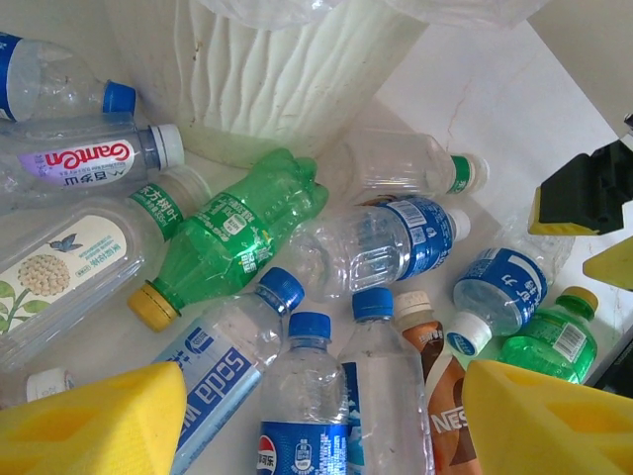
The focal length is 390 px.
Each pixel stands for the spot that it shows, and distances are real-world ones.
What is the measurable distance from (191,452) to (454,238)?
25.2 cm

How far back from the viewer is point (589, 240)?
1.450 ft

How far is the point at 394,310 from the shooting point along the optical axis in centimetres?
30.8

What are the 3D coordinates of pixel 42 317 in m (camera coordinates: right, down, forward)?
(-0.143, 0.042, 0.200)

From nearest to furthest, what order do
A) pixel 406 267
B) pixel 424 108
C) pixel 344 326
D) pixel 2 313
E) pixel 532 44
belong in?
pixel 2 313 < pixel 406 267 < pixel 344 326 < pixel 424 108 < pixel 532 44

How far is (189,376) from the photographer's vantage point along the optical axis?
0.214 metres

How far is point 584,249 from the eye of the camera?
0.434 m

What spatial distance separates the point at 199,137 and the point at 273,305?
14.0 centimetres

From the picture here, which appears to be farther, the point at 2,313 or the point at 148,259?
the point at 148,259

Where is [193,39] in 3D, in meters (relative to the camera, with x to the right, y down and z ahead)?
(-0.066, -0.106, 0.207)

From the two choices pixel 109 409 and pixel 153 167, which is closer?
pixel 109 409

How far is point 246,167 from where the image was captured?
32.9 cm

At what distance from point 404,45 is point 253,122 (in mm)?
108

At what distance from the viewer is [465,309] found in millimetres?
327

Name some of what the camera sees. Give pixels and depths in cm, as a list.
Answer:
- Pepsi-labelled bottle (308,417): 22.6 cm

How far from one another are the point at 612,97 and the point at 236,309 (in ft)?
2.097

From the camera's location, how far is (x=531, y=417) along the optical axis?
2.54 inches

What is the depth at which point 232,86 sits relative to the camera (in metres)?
0.234
